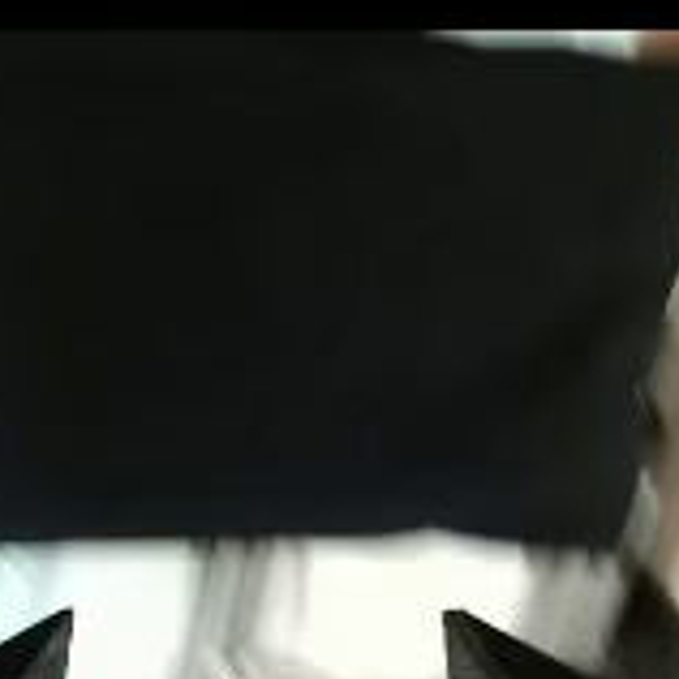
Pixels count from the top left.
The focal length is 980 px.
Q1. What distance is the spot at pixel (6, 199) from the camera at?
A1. The depth is 36 cm.

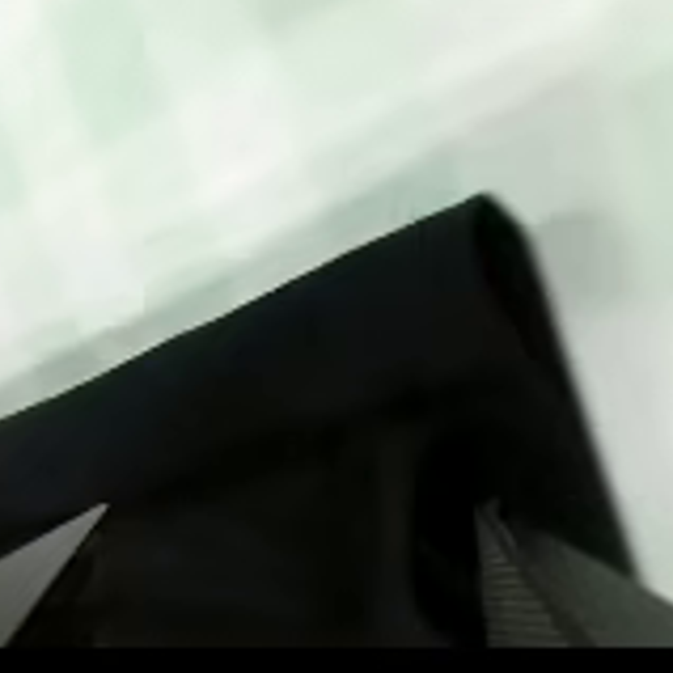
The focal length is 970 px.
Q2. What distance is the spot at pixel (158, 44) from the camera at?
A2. The depth is 27 cm.

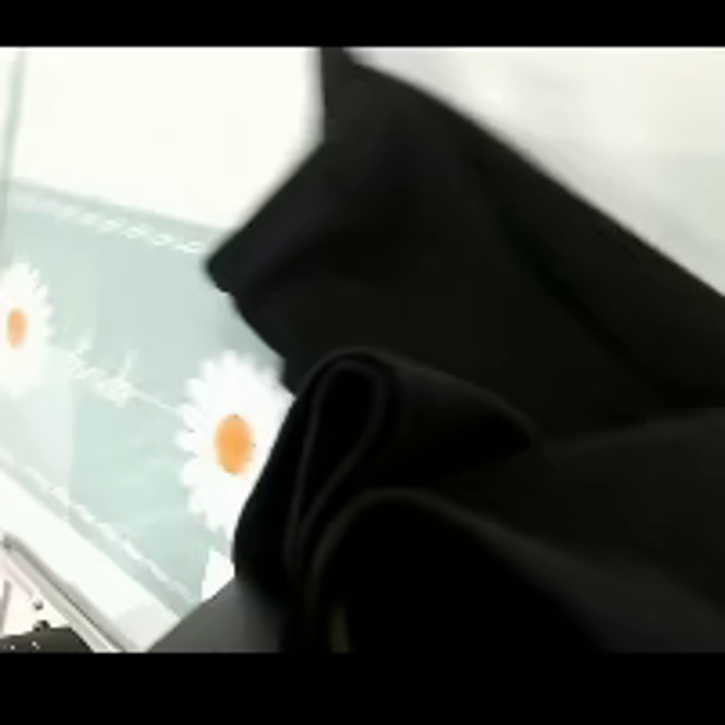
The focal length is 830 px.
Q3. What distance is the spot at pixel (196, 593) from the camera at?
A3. The depth is 56 cm.

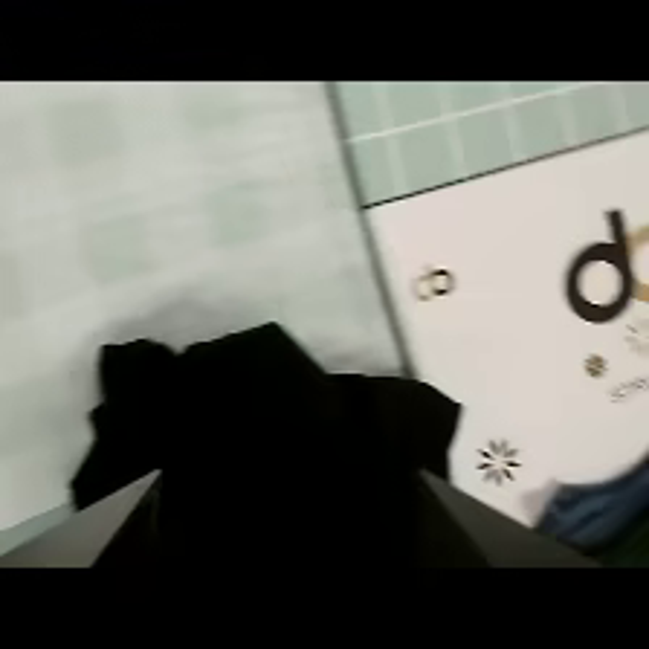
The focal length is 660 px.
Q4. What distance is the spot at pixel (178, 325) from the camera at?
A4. The depth is 45 cm.

